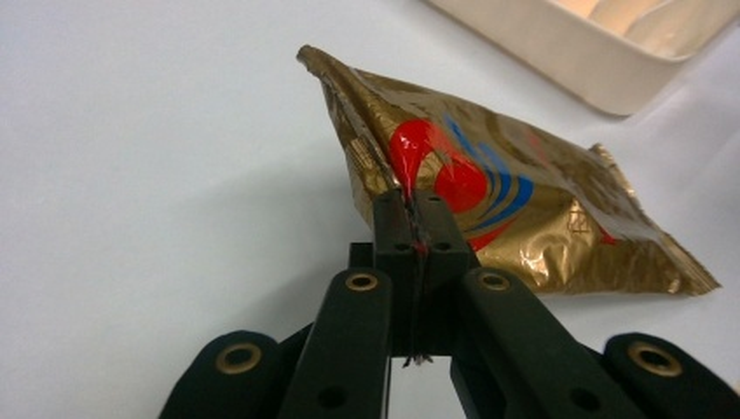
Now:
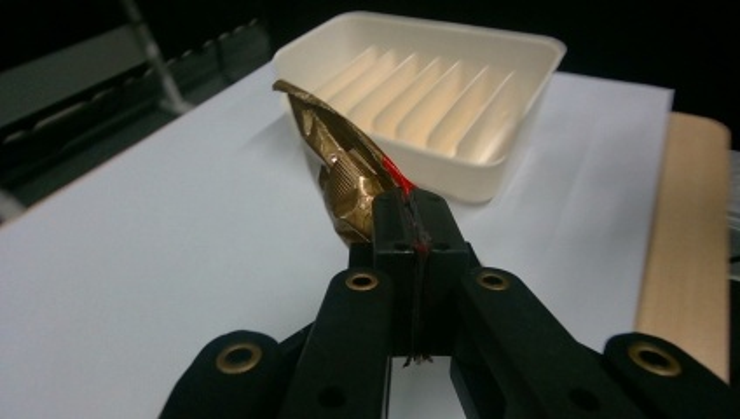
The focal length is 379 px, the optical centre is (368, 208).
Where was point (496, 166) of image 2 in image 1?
[672, 64]
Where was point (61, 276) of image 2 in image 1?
[113, 29]
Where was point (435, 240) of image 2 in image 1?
on the gripper
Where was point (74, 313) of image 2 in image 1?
[117, 66]
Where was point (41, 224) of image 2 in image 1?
out of view
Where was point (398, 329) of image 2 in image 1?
on the gripper
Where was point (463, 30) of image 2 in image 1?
out of view
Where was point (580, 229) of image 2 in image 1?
[732, 186]
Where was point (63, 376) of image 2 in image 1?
[91, 120]
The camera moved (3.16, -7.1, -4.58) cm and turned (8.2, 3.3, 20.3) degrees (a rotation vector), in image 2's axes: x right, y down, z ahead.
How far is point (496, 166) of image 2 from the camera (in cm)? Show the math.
In image 1: (672, 64)
Lens distortion: small
Without the rotation = (672, 64) rotated by (-8.2, -3.3, -20.3) degrees = (570, 44)
Shift in y = 44 - 166 = -122 px
Pixels from centre = 44 - 208 = -164 px
Depth = (focal length * move down - pixels from centre * move ahead) / shift = (379 * (-7.1) - (-164) * (-4.58)) / (-122) = (-2690.9 - 751.12) / (-122) = -3442.02 / (-122) = 28.2 cm
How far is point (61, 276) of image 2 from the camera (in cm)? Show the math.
In image 1: (113, 29)
Lens distortion: small
Without the rotation = (113, 29) rotated by (-8.2, -3.3, -20.3) degrees = (53, 186)
Shift in y = 186 - 276 = -90 px
Pixels from centre = 186 - 208 = -22 px
Depth = (focal length * move down - pixels from centre * move ahead) / shift = (379 * (-7.1) - (-22) * (-4.58)) / (-90) = (-2690.9 - 100.76) / (-90) = -2791.66 / (-90) = 31.0 cm
